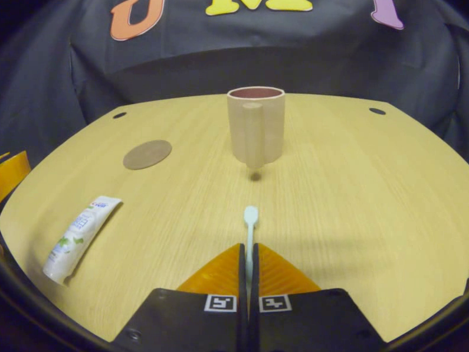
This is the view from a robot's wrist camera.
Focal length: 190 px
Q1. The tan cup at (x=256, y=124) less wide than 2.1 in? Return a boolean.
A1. false

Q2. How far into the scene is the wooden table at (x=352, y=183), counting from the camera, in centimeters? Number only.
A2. 21.0

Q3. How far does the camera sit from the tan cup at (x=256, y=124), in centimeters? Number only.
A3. 19.0

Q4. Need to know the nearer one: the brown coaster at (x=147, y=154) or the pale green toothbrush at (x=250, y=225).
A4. pale green toothbrush

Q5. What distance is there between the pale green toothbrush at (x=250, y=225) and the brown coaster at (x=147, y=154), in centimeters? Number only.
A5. 22.5

